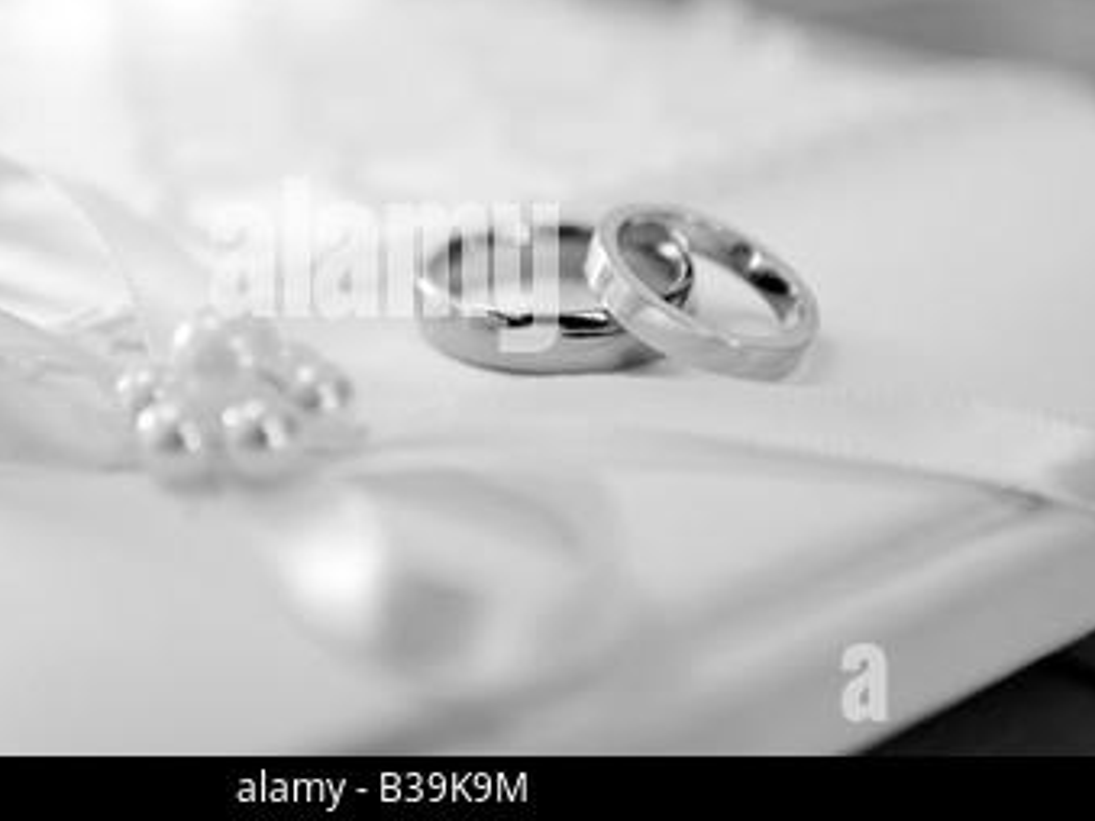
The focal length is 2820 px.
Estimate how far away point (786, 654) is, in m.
0.20
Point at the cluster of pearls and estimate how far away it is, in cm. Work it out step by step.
Location: (237, 405)
Endpoints: (127, 405), (353, 399)
Size in pixels = √((353 − 127)² + (405 − 399)²) = 226 px
True size ≈ 1.7 cm
Depth = focal length × true size ÷ size in pixels = 2820 × 1.7 ÷ 226 = 21.2 cm
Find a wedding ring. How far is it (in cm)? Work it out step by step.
Location: (531, 321)
Endpoints: (418, 305), (686, 302)
Size in pixels = √((686 − 418)² + (305 − 302)²) = 268 px
True size ≈ 2.2 cm
Depth = focal length × true size ÷ size in pixels = 2820 × 2.2 ÷ 268 = 23.1 cm
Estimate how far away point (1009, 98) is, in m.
0.31
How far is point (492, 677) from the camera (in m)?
0.19
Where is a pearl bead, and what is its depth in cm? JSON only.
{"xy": [172, 444], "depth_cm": 21.2}
